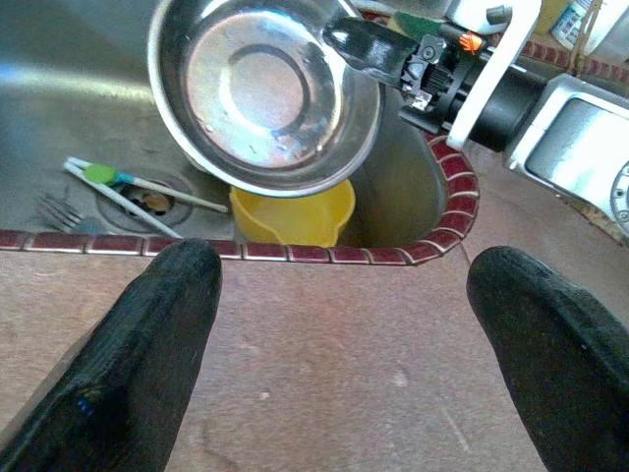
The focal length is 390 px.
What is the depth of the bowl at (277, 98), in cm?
24.3
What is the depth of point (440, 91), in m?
0.217
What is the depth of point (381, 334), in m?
0.167
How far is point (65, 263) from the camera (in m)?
0.145
